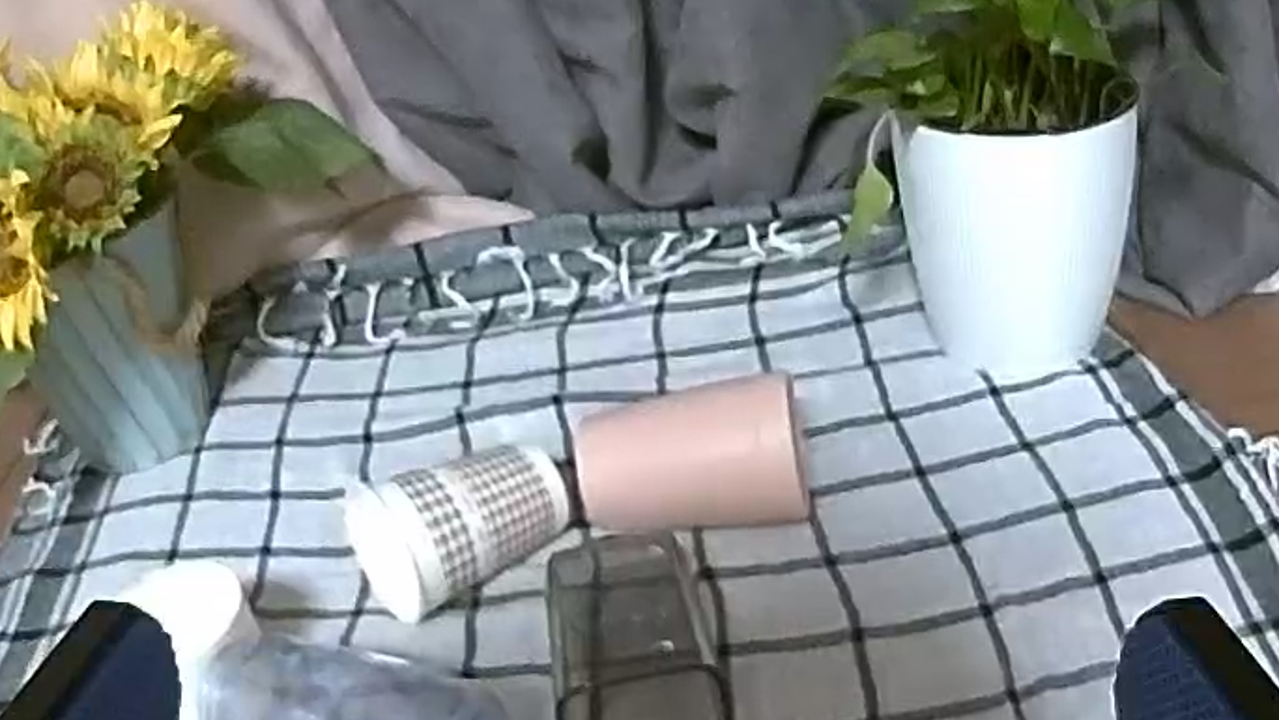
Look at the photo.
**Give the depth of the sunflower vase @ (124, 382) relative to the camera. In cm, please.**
It's 64.9cm away.

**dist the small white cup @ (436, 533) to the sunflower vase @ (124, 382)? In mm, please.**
roughly 266mm

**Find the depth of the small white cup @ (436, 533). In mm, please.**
Around 511mm.

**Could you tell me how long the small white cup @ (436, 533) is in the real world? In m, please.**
My estimate is 0.107m.

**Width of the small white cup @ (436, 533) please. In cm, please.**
Close to 5.9cm.

